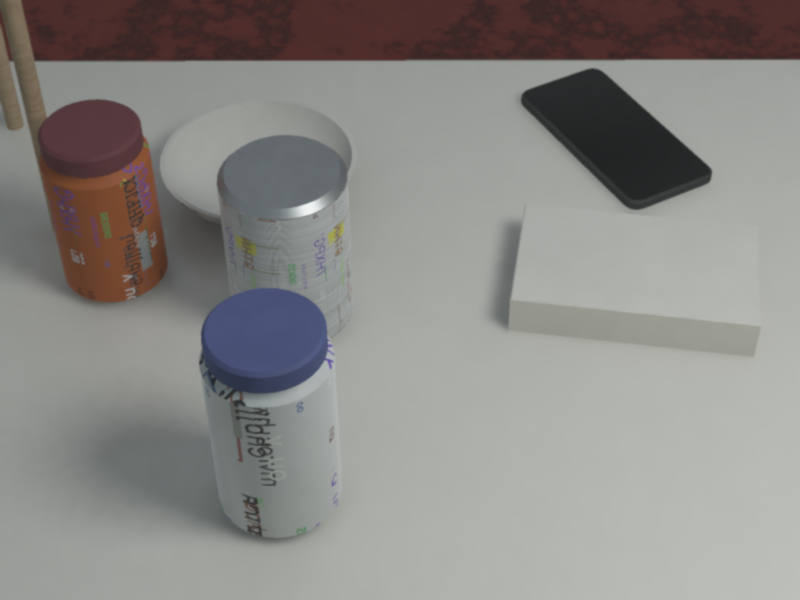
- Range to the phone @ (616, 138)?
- 99.9 centimeters
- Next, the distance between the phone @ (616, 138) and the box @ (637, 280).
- 16.4 centimeters
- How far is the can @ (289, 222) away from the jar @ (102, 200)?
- 11.9 centimeters
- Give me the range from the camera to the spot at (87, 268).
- 87.2 centimeters
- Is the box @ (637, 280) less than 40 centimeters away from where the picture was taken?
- no
